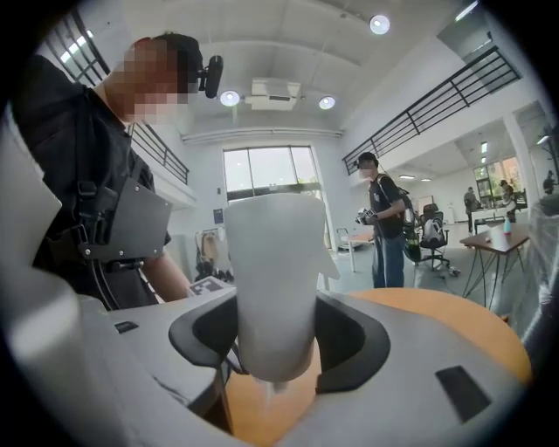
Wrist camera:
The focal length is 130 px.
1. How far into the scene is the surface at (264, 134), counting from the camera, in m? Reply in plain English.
5.21 metres, roughly.
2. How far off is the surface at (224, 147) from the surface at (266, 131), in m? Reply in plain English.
Looks like 2.02 metres.
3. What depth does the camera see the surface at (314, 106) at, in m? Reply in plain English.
Somewhere near 4.88 metres.
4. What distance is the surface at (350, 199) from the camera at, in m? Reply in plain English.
About 6.02 metres from the camera.
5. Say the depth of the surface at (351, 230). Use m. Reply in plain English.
That's 5.86 metres.
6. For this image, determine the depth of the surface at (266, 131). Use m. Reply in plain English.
I'd say 5.04 metres.
